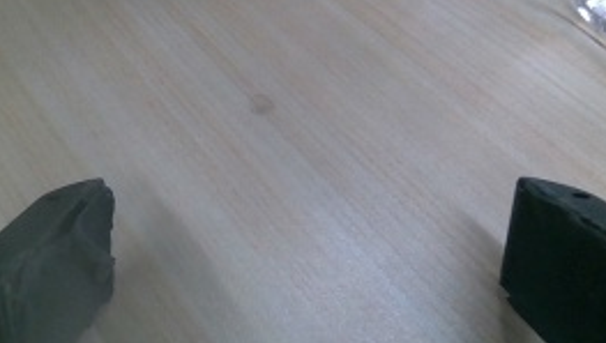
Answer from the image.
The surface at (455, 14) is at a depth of 14.1 cm.
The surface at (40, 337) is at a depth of 6.3 cm.
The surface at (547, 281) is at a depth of 8.1 cm.
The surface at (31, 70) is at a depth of 12.5 cm.
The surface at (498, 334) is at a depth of 9.9 cm.
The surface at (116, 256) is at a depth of 10.2 cm.
